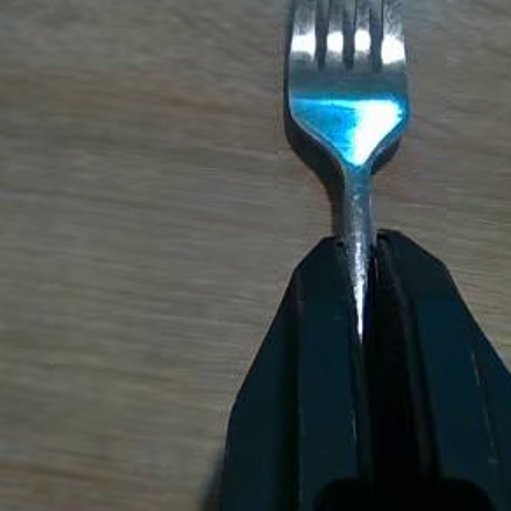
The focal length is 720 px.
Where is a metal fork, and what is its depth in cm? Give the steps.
Pixel: (345, 77)
Opposite edges: (297, 125), (407, 117)
Span in the image = √((407 − 297)² + (125 − 117)²) = 110 px
Actual span ≈ 2.1 cm
Distance from the camera = focal length × actual span / span in the image = 720 × 2.1 / 110 = 13.7 cm
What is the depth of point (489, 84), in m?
0.132
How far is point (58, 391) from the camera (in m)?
0.102
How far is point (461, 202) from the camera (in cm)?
12.1
